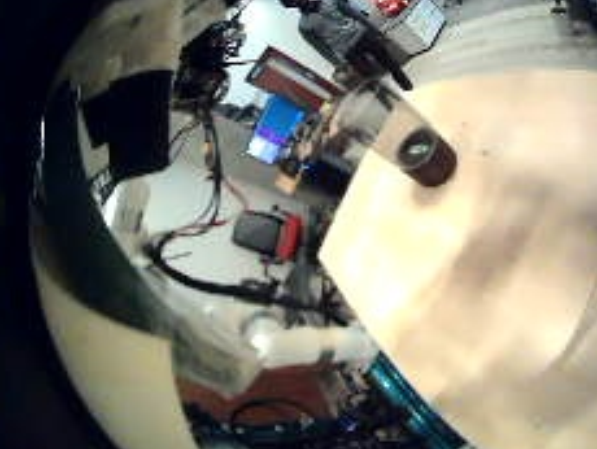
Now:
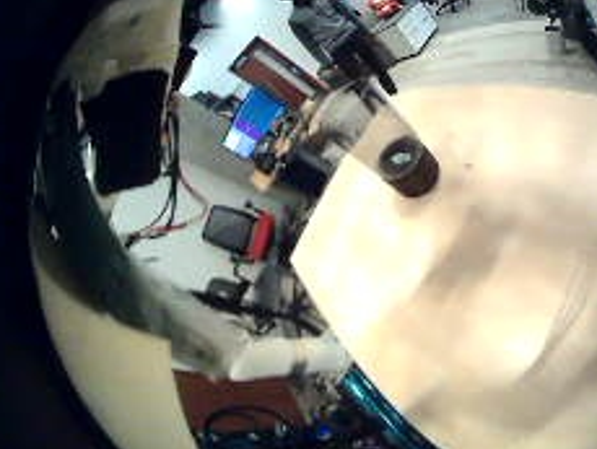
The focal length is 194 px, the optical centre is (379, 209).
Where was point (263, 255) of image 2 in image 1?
[292, 255]
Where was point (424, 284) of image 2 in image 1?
[448, 272]
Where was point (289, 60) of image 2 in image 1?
[303, 66]
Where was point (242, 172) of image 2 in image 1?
[268, 177]
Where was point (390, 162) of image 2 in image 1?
[408, 153]
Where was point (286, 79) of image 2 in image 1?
[302, 84]
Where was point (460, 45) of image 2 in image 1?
[470, 35]
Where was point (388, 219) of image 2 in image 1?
[411, 211]
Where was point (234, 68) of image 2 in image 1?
[251, 79]
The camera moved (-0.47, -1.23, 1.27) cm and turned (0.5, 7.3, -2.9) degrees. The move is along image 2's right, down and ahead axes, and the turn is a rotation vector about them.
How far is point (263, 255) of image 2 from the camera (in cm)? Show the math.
In image 1: (292, 255)
Lens distortion: too large to triangulate
Depth by eye ≈ 167.0 cm
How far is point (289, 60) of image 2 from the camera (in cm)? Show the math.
In image 1: (303, 66)
Lens distortion: too large to triangulate
Depth by eye ≈ 299.1 cm
